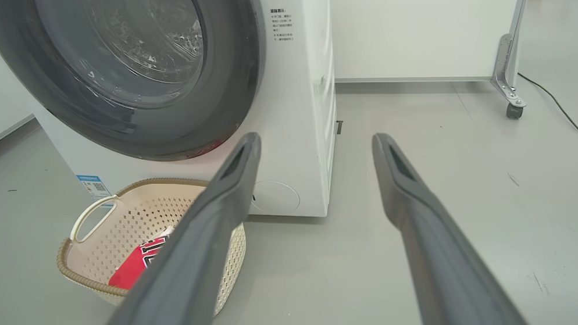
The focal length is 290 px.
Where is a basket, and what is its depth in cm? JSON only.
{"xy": [154, 202], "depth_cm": 62.3}
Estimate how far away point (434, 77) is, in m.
1.059
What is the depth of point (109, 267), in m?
0.543
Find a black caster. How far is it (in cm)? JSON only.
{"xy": [513, 110], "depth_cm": 89.8}
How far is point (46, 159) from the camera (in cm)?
103.8
